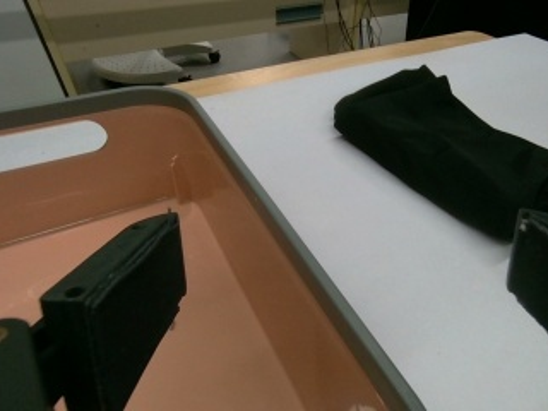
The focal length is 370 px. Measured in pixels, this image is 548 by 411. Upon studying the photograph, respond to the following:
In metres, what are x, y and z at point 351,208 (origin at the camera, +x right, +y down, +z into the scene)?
(0.061, 0.002, 0.287)

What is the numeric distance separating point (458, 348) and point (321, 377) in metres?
0.097

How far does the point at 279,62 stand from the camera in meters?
2.049

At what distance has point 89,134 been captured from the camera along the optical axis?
1.225ft

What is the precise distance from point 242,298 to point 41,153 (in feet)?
0.810

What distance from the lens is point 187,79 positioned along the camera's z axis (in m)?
1.792

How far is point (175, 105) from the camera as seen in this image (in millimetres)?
243

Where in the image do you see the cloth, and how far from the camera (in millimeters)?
[447, 154], 286 millimeters

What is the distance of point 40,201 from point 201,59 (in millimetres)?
1971

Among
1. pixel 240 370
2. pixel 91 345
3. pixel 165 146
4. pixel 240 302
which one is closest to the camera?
pixel 91 345

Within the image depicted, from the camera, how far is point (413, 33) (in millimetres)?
1440

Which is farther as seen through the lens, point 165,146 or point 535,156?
point 535,156

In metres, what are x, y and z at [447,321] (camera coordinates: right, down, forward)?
(0.103, 0.069, 0.212)

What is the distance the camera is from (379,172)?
0.319 meters

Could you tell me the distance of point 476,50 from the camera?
1.765ft

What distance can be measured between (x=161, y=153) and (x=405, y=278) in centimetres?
18.6

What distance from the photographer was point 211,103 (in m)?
0.419

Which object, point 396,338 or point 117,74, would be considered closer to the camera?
point 396,338
